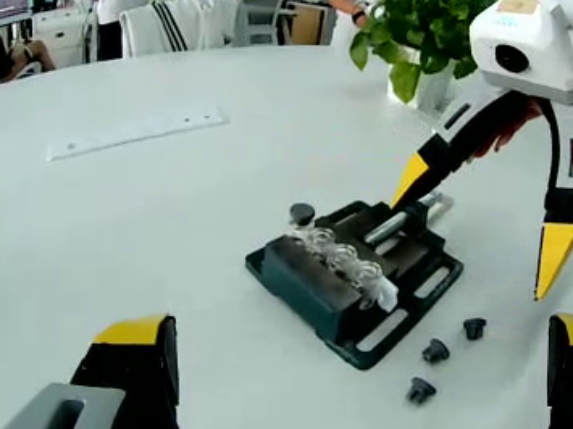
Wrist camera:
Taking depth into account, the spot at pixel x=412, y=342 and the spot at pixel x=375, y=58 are 44.0in apart.
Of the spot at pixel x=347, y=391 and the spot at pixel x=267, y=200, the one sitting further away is the spot at pixel x=267, y=200.
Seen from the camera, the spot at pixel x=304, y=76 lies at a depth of 32.0in.
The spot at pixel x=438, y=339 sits 8.4in from the camera.
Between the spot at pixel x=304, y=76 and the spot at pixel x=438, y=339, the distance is 29.3in.
